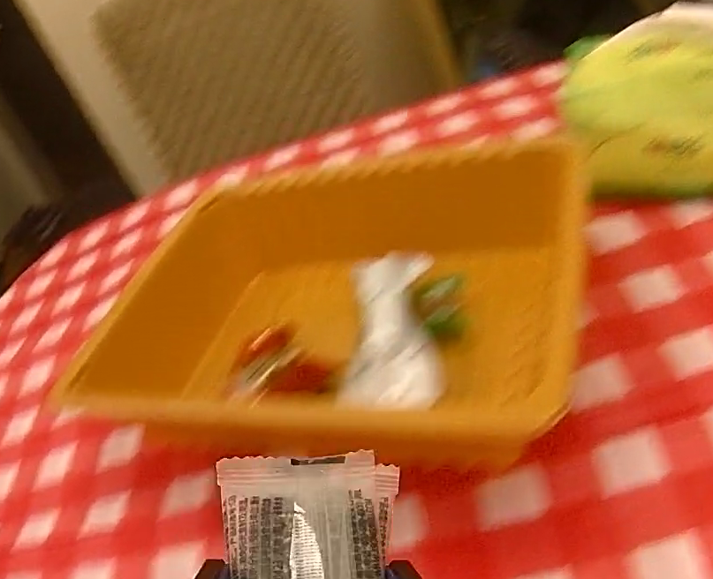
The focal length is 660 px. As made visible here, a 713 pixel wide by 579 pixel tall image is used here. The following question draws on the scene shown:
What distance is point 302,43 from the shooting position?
114.0cm

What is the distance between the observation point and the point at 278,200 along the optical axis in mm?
448

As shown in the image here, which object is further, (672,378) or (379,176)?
(379,176)

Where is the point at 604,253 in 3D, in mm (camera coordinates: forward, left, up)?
(375, -147, 26)

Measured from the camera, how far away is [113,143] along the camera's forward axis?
56.70 inches

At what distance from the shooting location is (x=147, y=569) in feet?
0.983

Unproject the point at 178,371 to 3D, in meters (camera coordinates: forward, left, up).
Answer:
(0.405, 0.112, -0.050)

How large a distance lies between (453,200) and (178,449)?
0.222 metres

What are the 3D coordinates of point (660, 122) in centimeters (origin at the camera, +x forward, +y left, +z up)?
(36.1, -18.1, 10.7)

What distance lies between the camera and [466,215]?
1.319ft

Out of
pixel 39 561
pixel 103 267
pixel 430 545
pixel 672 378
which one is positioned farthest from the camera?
pixel 103 267

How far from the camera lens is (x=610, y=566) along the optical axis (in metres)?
0.229

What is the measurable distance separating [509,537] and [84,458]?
27.5cm

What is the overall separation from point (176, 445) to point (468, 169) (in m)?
0.237

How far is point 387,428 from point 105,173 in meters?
3.288

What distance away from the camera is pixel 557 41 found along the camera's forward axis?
1188 millimetres

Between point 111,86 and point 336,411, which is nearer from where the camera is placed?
point 336,411

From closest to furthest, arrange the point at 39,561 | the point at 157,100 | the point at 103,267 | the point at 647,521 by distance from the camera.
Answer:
1. the point at 647,521
2. the point at 39,561
3. the point at 103,267
4. the point at 157,100

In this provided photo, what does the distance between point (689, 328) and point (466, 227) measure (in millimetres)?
151

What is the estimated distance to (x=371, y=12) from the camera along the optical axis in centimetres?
130.4

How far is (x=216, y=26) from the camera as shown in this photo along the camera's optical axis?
1116 mm

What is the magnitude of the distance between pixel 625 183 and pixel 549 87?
0.727 feet
